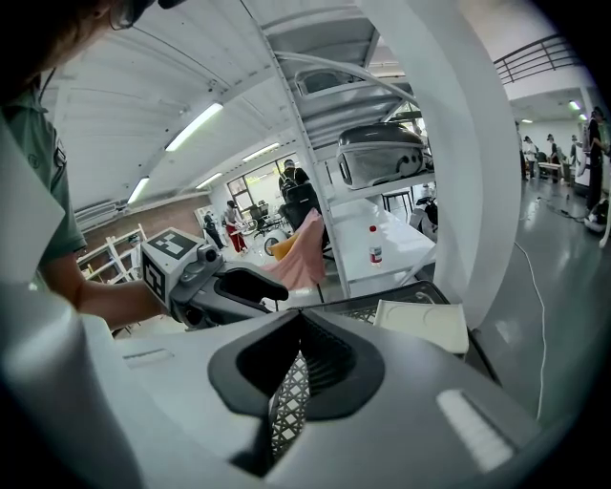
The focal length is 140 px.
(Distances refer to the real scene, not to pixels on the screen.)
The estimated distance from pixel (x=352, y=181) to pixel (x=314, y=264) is 768 mm.
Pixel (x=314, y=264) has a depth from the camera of 1175 mm.
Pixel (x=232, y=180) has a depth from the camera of 4601 mm.
